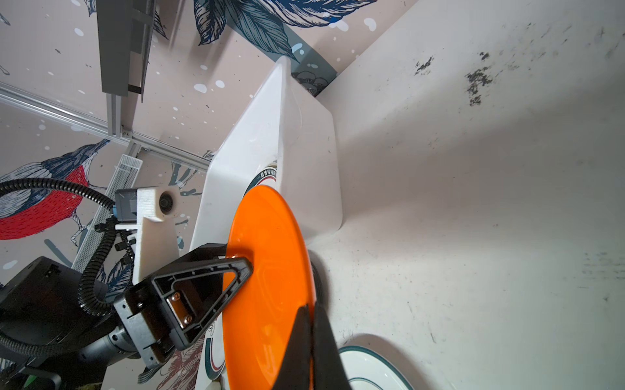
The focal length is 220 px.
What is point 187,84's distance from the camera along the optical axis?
59.4 cm

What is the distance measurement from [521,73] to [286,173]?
0.906 feet

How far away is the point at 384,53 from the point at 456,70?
0.160 meters

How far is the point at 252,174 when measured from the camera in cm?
67.2

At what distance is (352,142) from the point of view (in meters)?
0.406

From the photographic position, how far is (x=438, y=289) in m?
0.234

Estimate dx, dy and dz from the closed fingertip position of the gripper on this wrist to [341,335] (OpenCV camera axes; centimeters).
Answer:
(4.4, 14.1, 21.6)

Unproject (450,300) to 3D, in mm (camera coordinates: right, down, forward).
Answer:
(142, 104, 223)

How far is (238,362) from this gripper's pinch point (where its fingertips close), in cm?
11.3

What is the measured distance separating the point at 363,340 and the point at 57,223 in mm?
859

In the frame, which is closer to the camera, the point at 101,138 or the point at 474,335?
the point at 474,335

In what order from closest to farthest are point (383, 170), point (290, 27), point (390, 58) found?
point (383, 170) → point (390, 58) → point (290, 27)

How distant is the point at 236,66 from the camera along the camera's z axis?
1.769 feet

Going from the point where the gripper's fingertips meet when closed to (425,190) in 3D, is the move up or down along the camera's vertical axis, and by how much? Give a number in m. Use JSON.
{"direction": "up", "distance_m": 0.052}

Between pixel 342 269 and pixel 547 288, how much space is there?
0.732ft

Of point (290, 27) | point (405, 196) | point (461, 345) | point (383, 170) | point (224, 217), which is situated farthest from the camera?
point (224, 217)

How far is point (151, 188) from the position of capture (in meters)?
0.205

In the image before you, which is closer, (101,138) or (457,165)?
(457,165)

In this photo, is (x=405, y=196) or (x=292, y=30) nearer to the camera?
(x=405, y=196)

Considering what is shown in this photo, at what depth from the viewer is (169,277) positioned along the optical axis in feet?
0.605

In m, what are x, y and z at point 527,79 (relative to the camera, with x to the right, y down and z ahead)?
(0.222, -0.108, 0.224)

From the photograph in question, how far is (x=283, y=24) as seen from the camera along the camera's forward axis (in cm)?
44.9

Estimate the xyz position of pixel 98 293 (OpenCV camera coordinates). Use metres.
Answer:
(-0.207, 0.093, 0.211)

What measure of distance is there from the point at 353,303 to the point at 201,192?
2.555 ft

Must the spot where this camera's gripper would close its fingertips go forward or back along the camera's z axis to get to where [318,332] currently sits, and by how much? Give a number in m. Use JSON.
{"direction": "back", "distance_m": 0.019}

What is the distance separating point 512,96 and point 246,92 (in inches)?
22.19

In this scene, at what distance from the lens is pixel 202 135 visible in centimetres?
77.2
